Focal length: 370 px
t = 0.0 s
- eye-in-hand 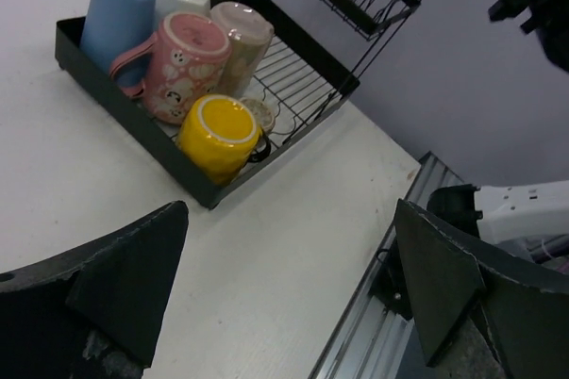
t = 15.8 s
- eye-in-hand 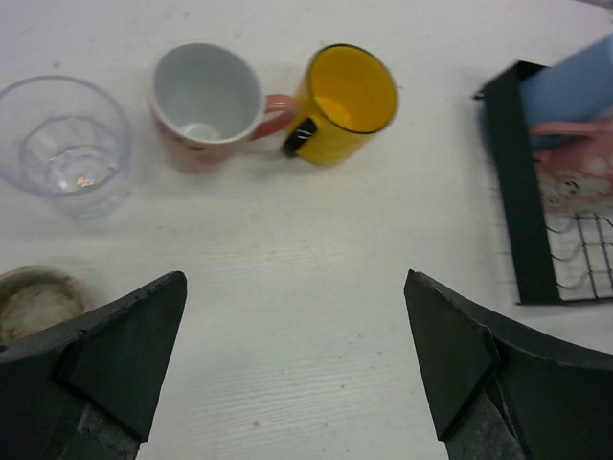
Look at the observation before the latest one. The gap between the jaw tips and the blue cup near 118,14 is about 0.376 meters.
